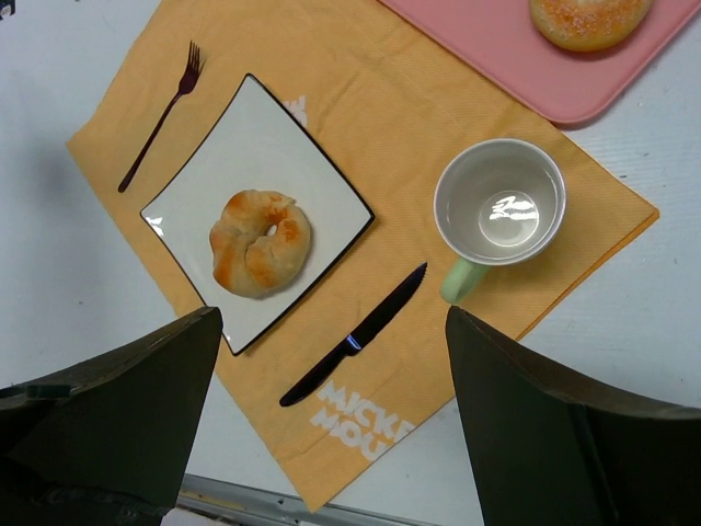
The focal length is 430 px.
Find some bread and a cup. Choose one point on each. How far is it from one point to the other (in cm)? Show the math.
Bread: at (256, 263), depth ≈ 40.9 cm
Cup: at (500, 199), depth ≈ 35.7 cm
Offset in the image plane ≈ 22.0 cm
Depth offset = 40.9 - 35.7 = 5.2 cm
Straight-line distance = √(offset in the image plane² + depth offset²) = √(22.0² + 5.2²) = 22.6 cm
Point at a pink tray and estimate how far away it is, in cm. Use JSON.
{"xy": [567, 87], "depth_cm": 34.4}
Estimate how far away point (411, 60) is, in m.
0.397
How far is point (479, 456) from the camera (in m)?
0.116
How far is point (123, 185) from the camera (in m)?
0.559
